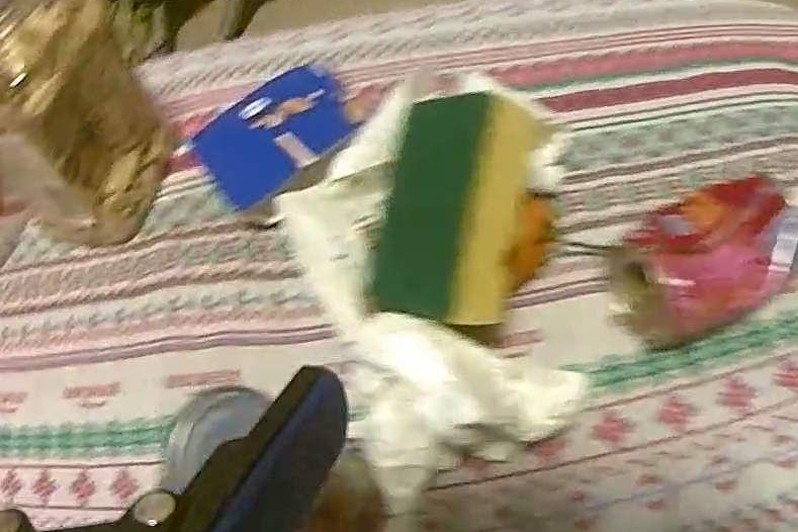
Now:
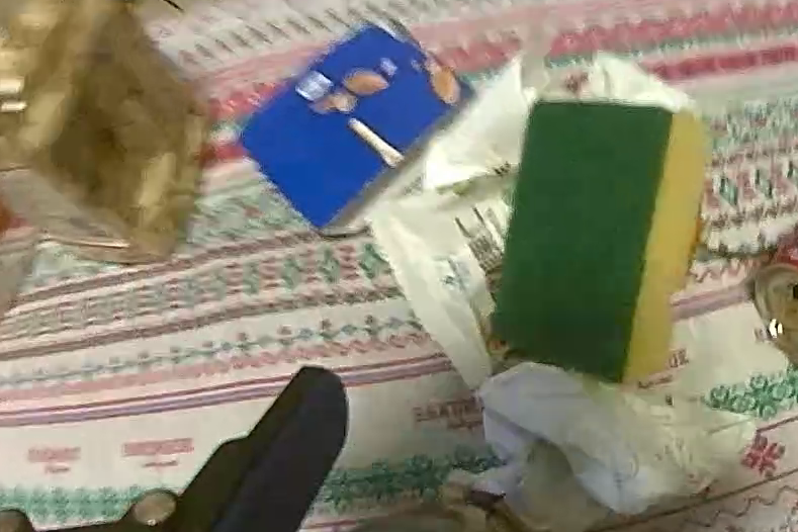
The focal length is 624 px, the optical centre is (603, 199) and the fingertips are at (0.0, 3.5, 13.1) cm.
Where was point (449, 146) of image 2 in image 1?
[353, 153]
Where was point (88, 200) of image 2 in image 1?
[66, 174]
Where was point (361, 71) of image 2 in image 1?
[291, 97]
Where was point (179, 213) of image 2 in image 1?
[138, 206]
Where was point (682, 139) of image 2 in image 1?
[511, 122]
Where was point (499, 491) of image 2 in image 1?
[358, 435]
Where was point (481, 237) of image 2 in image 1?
[369, 222]
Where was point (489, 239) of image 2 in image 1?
[374, 224]
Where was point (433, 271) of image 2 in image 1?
[327, 249]
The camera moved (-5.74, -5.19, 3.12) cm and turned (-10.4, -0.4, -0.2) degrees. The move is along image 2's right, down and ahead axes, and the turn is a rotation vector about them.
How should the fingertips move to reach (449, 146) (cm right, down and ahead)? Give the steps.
Match in image 1: (353, 153)
Lens distortion: small
Corrected for the turn = (353, 153) rotated by (10.4, 0.4, 0.2) degrees = (351, 36)
Shift in y = 36 - 146 = -110 px
Pixels from centre = 36 - 199 = -163 px
Depth = (focal length · move down - pixels from centre · move ahead) / shift = (624 · (-5.19) - (-163) · 3.12) / (-110) = (-3238.56 - (-508.56)) / (-110) = -2730 / (-110) = 24.8 cm
Right of the camera ≈ -6.3 cm
Down from the camera ≈ -2.2 cm
From the fingertips = (right, down, depth) - fingertips = (-6.3, -2.2, 24.8) - (0.0, 3.5, 13.1) = (-6.3, -5.7, 11.7) cm
If I closed now, would that point be between the fingertips? no
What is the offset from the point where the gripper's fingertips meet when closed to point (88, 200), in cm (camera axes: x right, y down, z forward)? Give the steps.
Match in image 1: (66, 174)
Lens distortion: too large to triangulate
Depth by eye ≈ 17.8 cm
Right of the camera ≈ -19.7 cm
Down from the camera ≈ 0.0 cm
From the fingertips = (right, down, depth) - fingertips = (-19.7, 0.0, 17.8) - (0.0, 3.5, 13.1) = (-19.7, -3.5, 4.7) cm
If I closed now, would that point be between the fingertips? no
